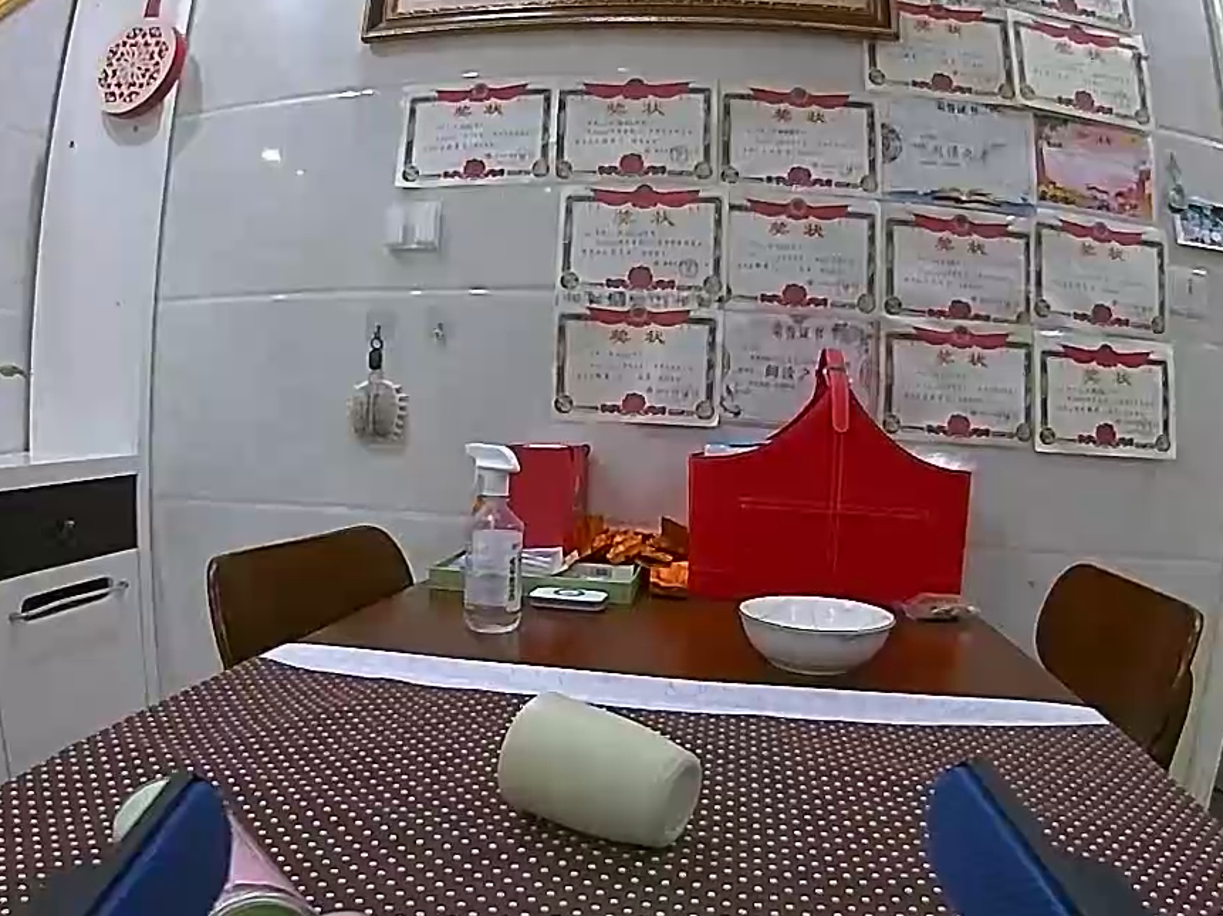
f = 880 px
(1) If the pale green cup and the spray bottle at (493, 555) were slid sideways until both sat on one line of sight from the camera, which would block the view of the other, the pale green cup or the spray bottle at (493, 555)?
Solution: The pale green cup.
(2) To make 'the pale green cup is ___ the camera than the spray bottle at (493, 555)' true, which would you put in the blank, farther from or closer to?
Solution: Closer to.
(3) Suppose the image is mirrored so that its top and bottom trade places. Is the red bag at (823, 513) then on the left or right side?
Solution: Right.
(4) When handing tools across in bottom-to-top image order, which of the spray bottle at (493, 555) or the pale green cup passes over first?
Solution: The pale green cup.
